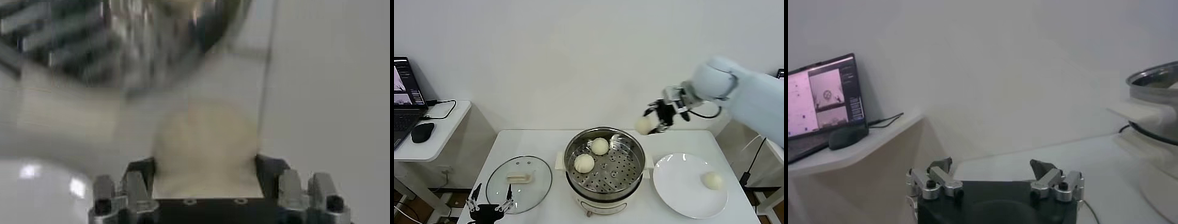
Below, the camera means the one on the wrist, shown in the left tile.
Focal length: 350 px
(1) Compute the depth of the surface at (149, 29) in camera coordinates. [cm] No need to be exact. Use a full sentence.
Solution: By my estimate, the surface at (149, 29) is 38 centimeters from the camera.
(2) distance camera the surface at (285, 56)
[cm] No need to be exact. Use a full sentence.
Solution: The photo places the surface at (285, 56) at a depth of 64 centimeters.
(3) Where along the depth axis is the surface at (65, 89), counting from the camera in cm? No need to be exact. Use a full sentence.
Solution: From the lens, the surface at (65, 89) is about 28 centimeters away.
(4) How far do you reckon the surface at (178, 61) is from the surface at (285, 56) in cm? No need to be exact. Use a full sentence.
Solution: The distance of the surface at (178, 61) from the surface at (285, 56) is about 32 centimeters.
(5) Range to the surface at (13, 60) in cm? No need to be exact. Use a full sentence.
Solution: The distance between the lens and the surface at (13, 60) is 32 centimeters.
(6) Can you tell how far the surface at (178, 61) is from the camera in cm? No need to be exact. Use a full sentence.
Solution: In camera coordinates, the surface at (178, 61) has a depth of 37 centimeters.
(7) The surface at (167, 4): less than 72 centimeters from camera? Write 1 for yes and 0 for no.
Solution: 1
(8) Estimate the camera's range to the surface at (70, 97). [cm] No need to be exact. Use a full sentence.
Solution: The depth at the surface at (70, 97) is 28 centimeters.
